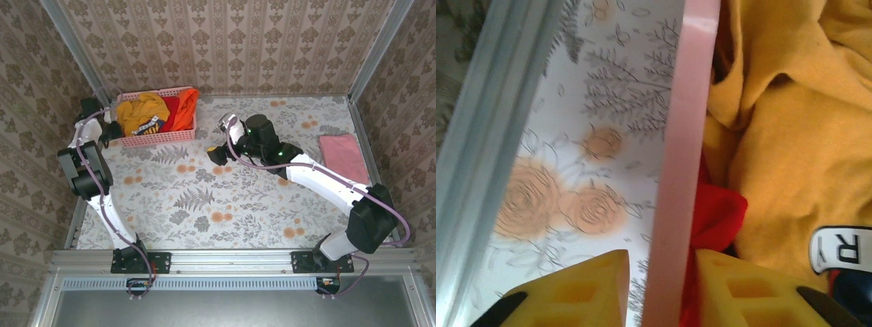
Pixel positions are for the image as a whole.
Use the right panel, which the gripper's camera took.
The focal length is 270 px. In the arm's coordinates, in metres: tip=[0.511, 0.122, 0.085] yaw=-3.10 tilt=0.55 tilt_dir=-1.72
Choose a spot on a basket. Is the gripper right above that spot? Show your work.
Basket: at (688, 102)
Where the gripper would land: (661, 261)
Error right in the picture ≈ 0.006 m
Error up in the picture ≈ 0.051 m
Picture right, in the arm's axes = (cos(yaw), sin(yaw)) = (cos(-3.10), sin(-3.10)) = (-0.999, -0.042)
Picture up, in the arm's axes = (-sin(yaw), cos(yaw)) = (0.042, -0.999)
Move = error right × picture right + error up × picture up = 0.006 × (-0.999, -0.042) + 0.051 × (0.042, -0.999) = (-0.004, -0.051) m
New position = tip + move = (0.511, 0.122) + (-0.004, -0.051) = (0.507, 0.071) m
Distance to move = √((-0.004)² + (-0.051)²) = 0.051 m
Lined up (within 0.02 m)? 0.051 ≥ 0.02, so no
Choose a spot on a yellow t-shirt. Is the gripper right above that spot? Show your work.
Yellow t-shirt: at (790, 156)
Where the gripper would land: (661, 261)
Error right in the picture ≈ 0.067 m
Error up in the picture ≈ 0.039 m
Picture right, in the arm's axes = (cos(yaw), sin(yaw)) = (cos(-3.10), sin(-3.10)) = (-0.999, -0.042)
Picture up, in the arm's axes = (-sin(yaw), cos(yaw)) = (0.042, -0.999)
Move = error right × picture right + error up × picture up = 0.067 × (-0.999, -0.042) + 0.039 × (0.042, -0.999) = (-0.065, -0.042) m
New position = tip + move = (0.511, 0.122) + (-0.065, -0.042) = (0.446, 0.080) m
Distance to move = √((-0.065)² + (-0.042)²) = 0.077 m
Lined up (within 0.02 m)? 0.077 ≥ 0.02, so no
